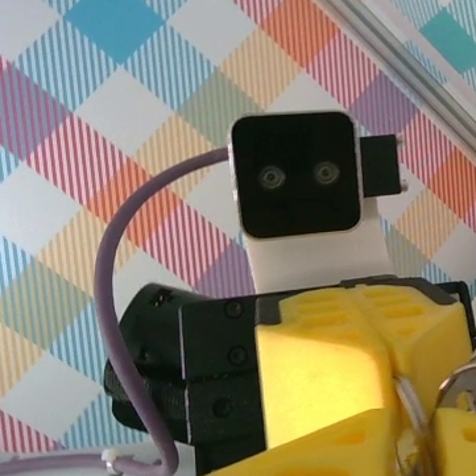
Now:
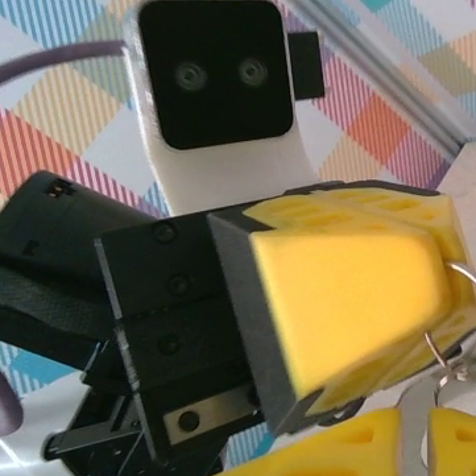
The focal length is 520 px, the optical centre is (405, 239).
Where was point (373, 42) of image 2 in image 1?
[458, 101]
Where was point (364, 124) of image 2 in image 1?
[444, 178]
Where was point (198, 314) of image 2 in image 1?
moved
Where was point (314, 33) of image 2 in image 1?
moved
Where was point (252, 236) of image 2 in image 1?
moved
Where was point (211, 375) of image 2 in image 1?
moved
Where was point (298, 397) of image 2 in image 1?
moved
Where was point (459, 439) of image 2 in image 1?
on the gripper
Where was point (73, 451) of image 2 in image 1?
moved
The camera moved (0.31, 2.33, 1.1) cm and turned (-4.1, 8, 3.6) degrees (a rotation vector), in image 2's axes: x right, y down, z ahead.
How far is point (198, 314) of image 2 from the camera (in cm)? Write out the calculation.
Match in image 1: it moved, so can't triangulate
Estimated depth ≈ 14.3 cm
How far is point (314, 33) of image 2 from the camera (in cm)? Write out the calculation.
Match in image 1: it moved, so can't triangulate
Estimated depth ≈ 16.4 cm
